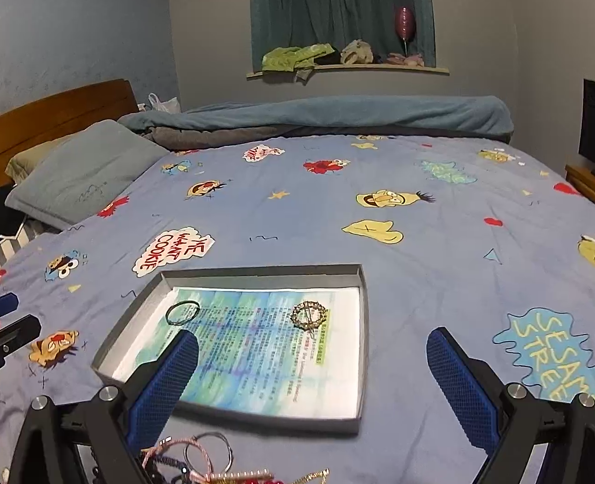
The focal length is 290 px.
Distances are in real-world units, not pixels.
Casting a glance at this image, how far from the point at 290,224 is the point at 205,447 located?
0.393 m

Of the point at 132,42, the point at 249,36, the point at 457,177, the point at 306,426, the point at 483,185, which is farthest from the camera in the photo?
the point at 249,36

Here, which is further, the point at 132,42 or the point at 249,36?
the point at 249,36

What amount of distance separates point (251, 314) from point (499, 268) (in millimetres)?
342

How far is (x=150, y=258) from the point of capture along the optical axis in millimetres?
485

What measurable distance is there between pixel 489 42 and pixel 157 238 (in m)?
2.612

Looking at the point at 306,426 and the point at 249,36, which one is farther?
the point at 249,36

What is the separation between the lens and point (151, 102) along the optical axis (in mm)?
1751

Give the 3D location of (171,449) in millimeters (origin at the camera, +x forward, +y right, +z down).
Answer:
(191, -118, 187)

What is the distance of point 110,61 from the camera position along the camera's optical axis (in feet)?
4.216

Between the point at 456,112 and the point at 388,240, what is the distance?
89.8 centimetres

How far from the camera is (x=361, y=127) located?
1.076 m

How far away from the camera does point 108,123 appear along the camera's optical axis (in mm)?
1069

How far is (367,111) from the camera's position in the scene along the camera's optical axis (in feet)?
3.490

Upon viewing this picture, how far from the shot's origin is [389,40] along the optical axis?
216.0 centimetres

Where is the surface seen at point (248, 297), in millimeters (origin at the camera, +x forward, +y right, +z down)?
(364, -65, 71)

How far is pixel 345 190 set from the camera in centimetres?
62.2

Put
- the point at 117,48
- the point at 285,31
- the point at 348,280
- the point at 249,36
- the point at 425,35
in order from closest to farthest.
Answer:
1. the point at 348,280
2. the point at 117,48
3. the point at 425,35
4. the point at 249,36
5. the point at 285,31

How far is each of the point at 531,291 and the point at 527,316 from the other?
52 mm

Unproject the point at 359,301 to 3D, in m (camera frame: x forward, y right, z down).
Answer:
(0.321, 0.072, 0.069)

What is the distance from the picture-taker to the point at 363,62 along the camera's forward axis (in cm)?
197.1

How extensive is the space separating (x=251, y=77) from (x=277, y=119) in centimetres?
129.8

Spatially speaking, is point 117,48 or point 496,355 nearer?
point 496,355
